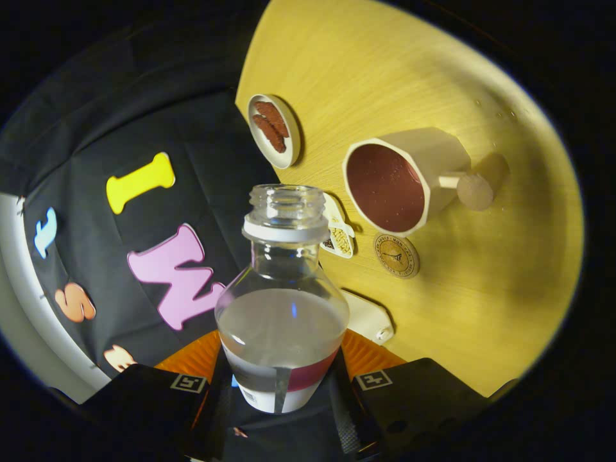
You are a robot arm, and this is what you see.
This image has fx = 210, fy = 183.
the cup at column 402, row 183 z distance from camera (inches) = 7.9
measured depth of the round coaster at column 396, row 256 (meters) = 0.328
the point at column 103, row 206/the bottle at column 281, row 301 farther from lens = point at column 103, row 206
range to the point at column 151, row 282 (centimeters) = 56.7
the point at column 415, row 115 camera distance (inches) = 6.6
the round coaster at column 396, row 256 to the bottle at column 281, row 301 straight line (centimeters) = 29.4
